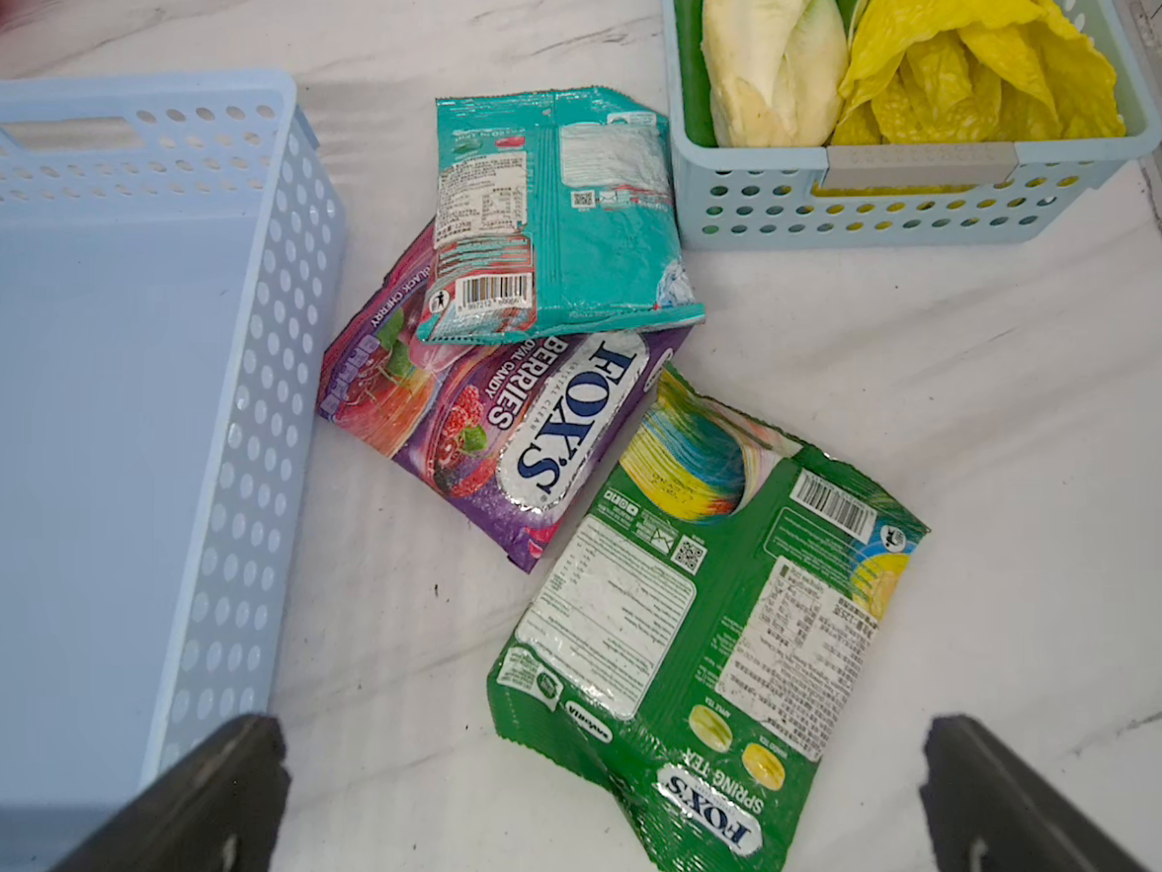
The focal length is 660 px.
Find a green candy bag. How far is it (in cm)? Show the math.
Pixel: (705, 653)
Edge pixels: (549, 575), (833, 727)
Span in the image = √((833 − 549)² + (727 − 575)²) = 322 px
True span ≈ 12.8 cm
Depth = focal length × true span ÷ span in the image = 660 × 12.8 ÷ 322 = 26.2 cm
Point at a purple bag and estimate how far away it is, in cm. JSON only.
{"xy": [503, 437], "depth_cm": 30.6}
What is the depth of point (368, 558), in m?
0.31
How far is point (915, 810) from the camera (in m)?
0.27
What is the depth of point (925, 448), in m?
0.32
